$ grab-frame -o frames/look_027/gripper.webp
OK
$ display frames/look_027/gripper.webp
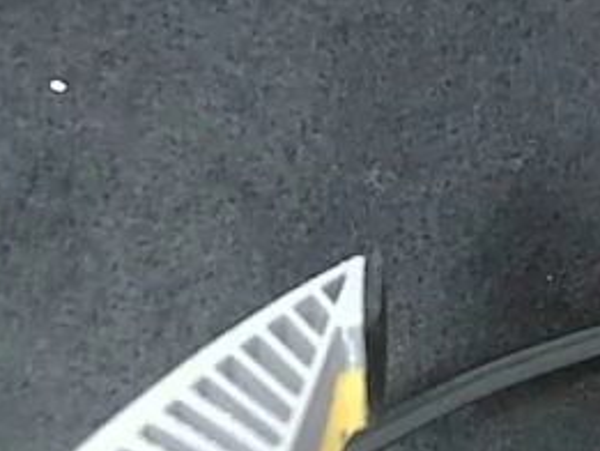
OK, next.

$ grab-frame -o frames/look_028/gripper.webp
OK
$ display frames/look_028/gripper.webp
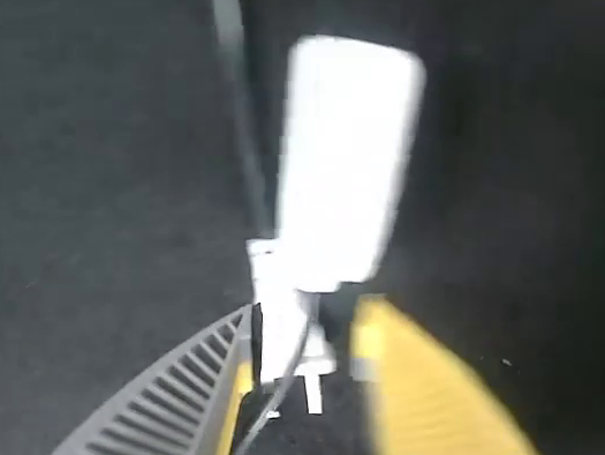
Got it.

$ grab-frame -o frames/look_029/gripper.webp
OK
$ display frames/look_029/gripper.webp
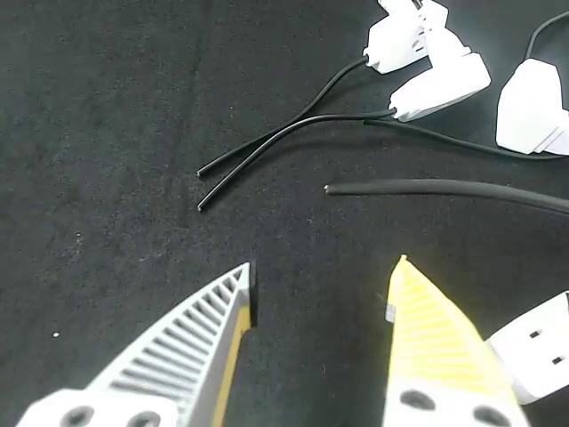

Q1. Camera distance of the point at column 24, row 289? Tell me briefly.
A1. 20.0 cm, roughly.

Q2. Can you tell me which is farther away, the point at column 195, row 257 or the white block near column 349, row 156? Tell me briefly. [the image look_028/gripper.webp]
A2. the point at column 195, row 257

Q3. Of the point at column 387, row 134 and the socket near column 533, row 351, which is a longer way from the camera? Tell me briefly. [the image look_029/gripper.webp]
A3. the point at column 387, row 134

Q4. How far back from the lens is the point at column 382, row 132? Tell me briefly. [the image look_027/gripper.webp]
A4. Approximately 15.7 cm.

